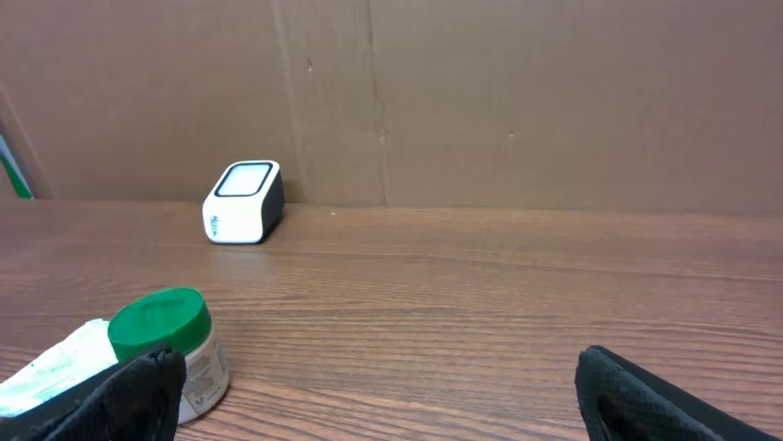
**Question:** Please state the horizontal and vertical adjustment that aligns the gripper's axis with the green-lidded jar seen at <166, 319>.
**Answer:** 16.1 centimetres left and 11.4 centimetres down

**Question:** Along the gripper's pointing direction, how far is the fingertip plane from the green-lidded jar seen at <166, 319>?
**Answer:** 15.7 centimetres

